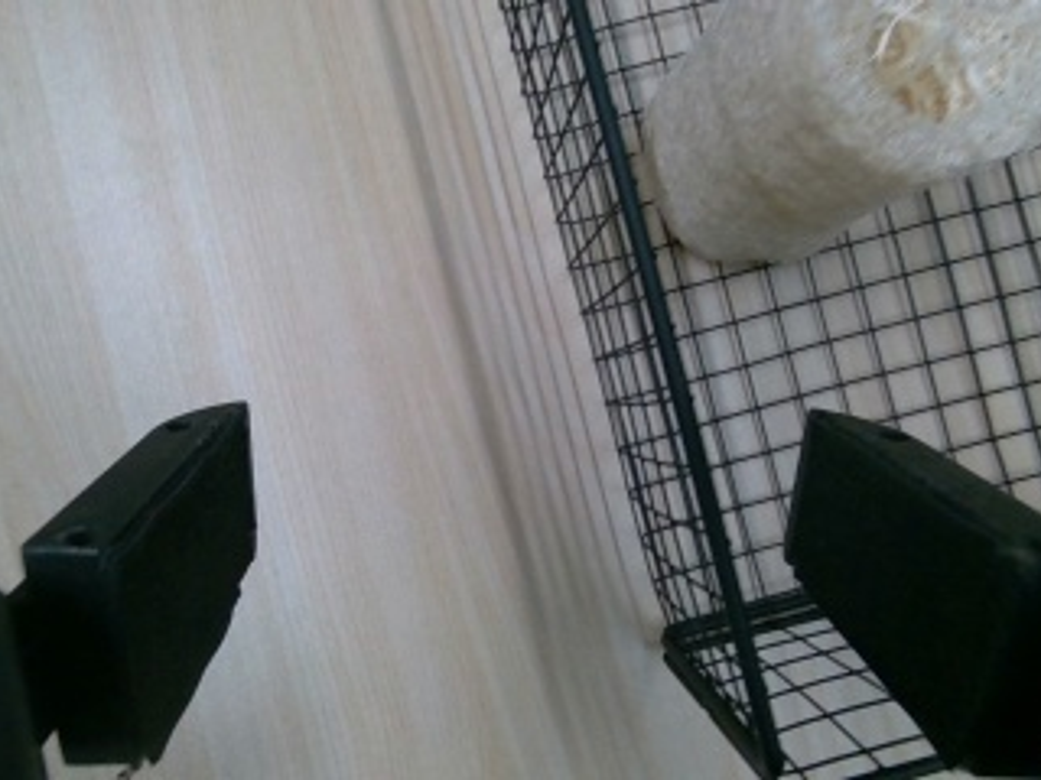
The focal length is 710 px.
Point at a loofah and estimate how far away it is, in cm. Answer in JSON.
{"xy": [853, 125], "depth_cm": 12.5}
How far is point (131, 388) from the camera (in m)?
0.203
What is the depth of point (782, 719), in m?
0.201
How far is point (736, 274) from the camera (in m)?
0.203
